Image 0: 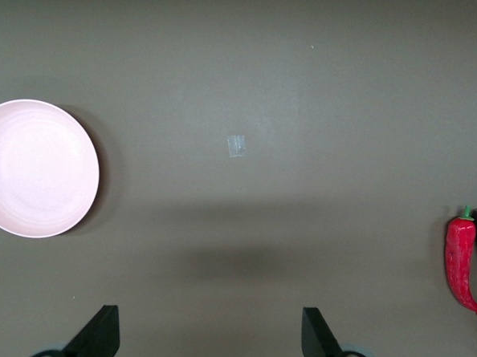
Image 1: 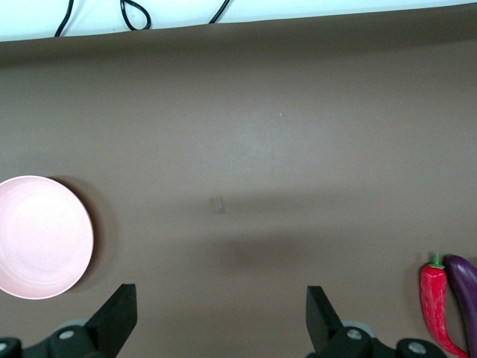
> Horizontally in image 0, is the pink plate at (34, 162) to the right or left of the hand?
left
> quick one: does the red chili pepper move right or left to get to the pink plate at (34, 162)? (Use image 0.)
left
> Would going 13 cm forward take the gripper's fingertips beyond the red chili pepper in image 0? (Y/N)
N
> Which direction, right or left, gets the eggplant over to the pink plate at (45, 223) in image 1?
left
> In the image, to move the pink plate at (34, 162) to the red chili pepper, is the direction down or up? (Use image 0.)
down
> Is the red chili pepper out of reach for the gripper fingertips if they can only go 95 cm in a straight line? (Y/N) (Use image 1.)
N
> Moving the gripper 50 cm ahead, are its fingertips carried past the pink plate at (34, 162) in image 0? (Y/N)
Y
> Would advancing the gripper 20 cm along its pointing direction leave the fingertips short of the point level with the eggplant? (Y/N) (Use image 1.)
Y
